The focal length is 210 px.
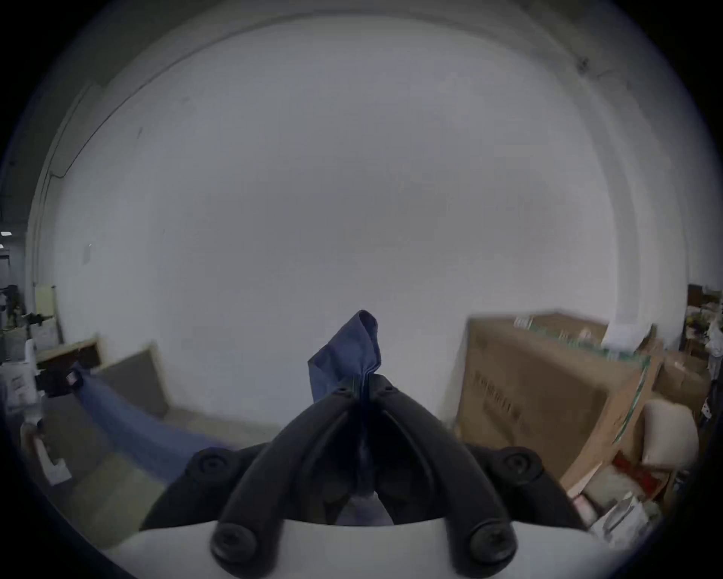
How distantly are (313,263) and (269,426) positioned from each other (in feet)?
2.49

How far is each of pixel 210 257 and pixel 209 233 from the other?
9.9 cm

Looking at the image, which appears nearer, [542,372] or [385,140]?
[542,372]

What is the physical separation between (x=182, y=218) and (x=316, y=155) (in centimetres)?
67.4

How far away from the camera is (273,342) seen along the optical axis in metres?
0.77

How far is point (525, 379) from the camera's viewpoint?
41.0 cm

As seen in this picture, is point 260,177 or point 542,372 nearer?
point 542,372

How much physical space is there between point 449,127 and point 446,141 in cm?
8.3

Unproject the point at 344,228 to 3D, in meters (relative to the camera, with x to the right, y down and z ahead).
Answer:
(-0.060, -0.216, 0.728)

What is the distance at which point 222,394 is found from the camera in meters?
0.79

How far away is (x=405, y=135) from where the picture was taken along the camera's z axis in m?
0.69

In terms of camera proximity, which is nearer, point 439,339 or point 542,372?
point 542,372

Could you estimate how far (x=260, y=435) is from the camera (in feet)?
2.36

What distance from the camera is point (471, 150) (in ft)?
2.26

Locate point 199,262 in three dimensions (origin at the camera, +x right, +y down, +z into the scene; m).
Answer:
(-0.686, -0.114, 0.733)

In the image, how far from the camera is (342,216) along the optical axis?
2.376 ft

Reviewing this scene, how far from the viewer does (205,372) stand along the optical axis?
0.78 meters

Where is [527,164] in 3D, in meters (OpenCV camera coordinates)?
(0.767, -0.576, 0.677)

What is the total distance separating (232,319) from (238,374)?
0.801 ft

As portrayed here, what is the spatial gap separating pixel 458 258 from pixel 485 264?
0.12 metres

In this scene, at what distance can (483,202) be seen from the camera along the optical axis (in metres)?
0.71
